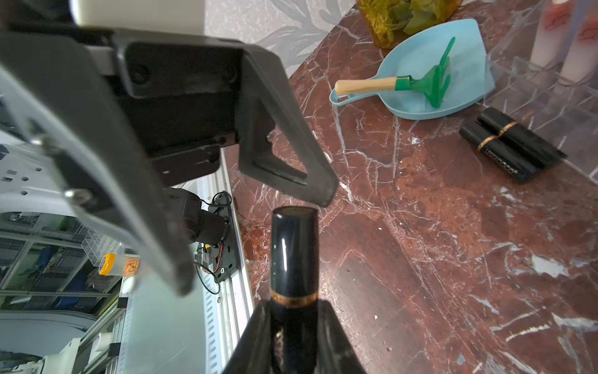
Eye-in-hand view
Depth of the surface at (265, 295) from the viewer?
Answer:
about 13.9 in
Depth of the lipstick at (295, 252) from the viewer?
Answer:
about 3.0 in
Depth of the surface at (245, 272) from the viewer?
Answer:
about 15.7 in
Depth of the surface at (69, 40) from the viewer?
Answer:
about 2.5 in
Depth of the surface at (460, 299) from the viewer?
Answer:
about 8.2 in
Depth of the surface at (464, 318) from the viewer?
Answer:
about 7.9 in
